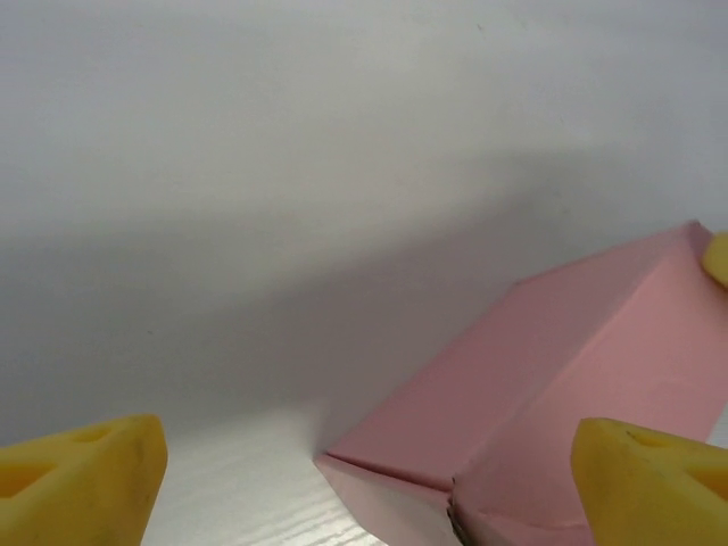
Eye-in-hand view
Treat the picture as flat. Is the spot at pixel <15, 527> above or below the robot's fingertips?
below
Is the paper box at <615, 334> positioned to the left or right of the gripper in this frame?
right
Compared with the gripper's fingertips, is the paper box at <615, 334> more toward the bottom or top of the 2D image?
top
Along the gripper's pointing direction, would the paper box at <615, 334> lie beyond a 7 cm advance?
no
